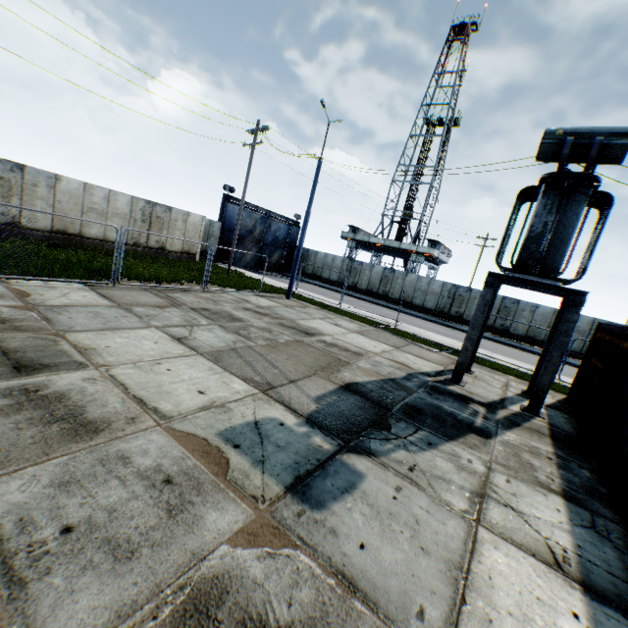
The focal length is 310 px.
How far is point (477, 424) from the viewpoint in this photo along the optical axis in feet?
23.9

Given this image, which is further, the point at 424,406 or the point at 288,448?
the point at 424,406

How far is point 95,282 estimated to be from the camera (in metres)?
10.7

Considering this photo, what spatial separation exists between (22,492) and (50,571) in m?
0.98

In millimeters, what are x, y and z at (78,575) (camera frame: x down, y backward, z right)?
(2046, -2457, -1847)

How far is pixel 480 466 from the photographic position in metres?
5.51

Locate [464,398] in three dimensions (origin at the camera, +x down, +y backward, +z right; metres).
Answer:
(2.39, -8.84, 4.24)

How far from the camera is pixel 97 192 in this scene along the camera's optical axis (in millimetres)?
17156

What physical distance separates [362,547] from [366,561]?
6.3 inches

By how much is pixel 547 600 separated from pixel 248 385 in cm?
510

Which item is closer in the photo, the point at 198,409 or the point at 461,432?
the point at 198,409

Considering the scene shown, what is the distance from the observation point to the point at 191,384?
5.84 meters

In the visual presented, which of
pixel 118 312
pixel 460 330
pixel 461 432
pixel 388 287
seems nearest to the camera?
pixel 461 432

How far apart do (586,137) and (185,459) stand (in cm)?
1069

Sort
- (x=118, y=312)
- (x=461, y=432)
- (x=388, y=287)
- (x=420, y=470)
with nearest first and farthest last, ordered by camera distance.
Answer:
(x=420, y=470) < (x=461, y=432) < (x=118, y=312) < (x=388, y=287)

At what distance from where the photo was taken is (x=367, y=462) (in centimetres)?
481

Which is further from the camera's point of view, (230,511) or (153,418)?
(153,418)

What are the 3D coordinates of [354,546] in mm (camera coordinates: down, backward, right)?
(2460, -3328, 432)

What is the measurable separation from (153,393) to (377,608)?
4231 millimetres

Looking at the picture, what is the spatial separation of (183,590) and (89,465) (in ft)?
5.94

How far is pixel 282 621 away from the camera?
2492 mm

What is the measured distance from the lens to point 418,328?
1998 centimetres

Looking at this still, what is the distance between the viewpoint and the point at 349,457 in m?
4.82
